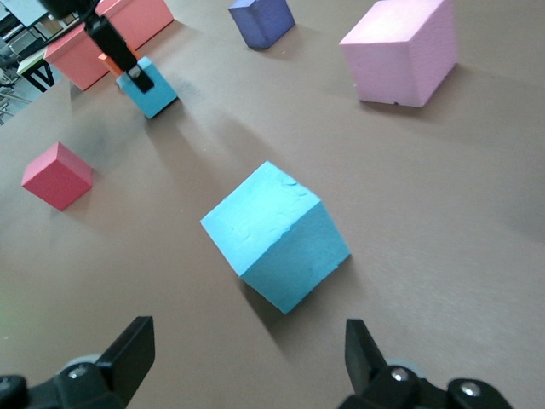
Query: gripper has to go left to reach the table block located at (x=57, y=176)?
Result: yep
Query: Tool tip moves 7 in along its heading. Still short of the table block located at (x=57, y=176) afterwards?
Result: yep
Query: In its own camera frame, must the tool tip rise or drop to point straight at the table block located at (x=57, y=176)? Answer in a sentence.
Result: It's up.
